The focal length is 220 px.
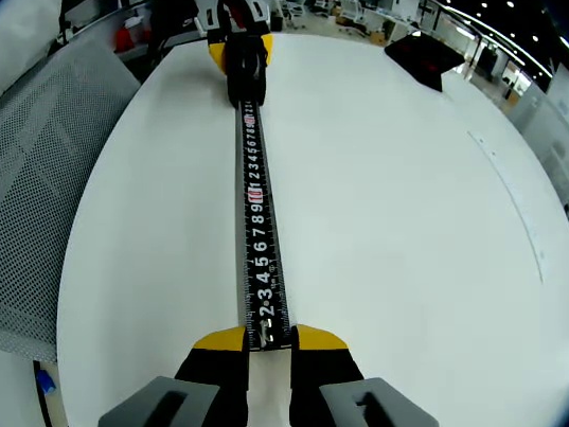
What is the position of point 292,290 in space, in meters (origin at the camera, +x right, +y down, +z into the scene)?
(0.006, 0.049, 0.138)

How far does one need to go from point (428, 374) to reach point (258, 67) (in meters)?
0.319

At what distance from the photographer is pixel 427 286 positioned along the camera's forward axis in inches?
5.73

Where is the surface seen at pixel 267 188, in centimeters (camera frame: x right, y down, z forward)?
(-1.2, -1.8, 16.2)

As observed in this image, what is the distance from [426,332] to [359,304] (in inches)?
2.51

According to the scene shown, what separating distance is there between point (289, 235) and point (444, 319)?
14.6 cm

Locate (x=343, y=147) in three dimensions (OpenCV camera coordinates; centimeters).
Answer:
(6.0, -6.5, 21.2)

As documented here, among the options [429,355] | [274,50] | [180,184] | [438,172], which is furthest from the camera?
[274,50]

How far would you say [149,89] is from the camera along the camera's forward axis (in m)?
0.265

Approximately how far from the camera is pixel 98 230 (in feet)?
0.463

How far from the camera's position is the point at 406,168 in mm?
209

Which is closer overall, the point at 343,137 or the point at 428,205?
the point at 428,205

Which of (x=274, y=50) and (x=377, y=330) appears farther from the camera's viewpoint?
(x=274, y=50)

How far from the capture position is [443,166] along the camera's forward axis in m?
0.223

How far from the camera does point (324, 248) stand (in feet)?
0.510

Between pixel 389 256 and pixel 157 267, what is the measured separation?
0.170 metres

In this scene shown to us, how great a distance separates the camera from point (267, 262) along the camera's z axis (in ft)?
0.432

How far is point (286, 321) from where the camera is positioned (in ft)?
0.364

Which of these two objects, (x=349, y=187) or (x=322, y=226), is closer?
(x=322, y=226)

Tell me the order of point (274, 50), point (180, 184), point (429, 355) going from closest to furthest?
point (429, 355) < point (180, 184) < point (274, 50)

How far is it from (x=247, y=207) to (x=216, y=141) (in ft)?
0.310

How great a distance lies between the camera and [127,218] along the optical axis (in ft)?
0.494

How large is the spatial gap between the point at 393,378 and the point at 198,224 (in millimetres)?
180
